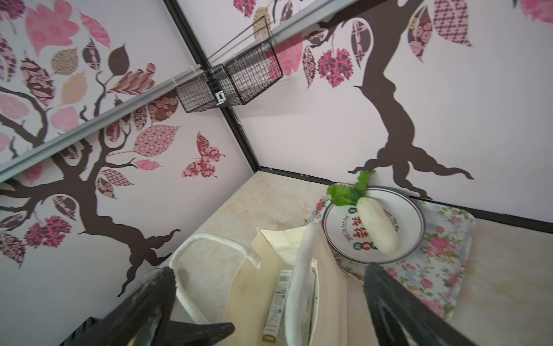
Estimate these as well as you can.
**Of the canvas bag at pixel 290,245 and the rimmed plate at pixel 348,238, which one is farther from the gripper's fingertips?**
The rimmed plate

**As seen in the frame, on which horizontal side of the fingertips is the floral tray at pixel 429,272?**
Right

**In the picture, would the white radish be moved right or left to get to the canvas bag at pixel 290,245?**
Left

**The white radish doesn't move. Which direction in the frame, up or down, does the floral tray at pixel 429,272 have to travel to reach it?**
Up

